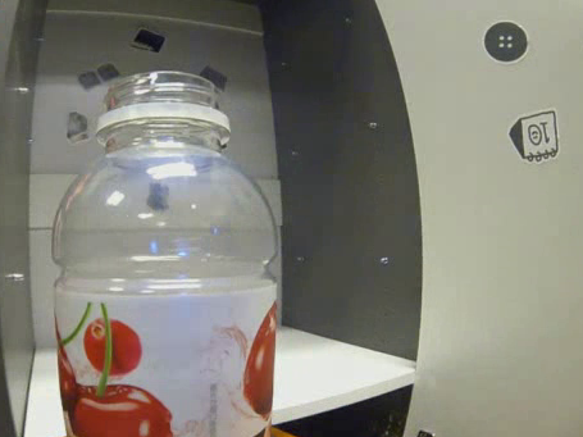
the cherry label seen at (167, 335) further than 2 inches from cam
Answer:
yes
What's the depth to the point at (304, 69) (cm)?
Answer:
about 57.3 centimeters
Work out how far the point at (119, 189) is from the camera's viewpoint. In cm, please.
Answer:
about 9.3 centimeters
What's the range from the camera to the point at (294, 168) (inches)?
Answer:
about 23.5 inches
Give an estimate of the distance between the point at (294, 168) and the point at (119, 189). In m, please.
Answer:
about 0.512 meters
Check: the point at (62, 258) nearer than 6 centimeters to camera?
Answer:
no
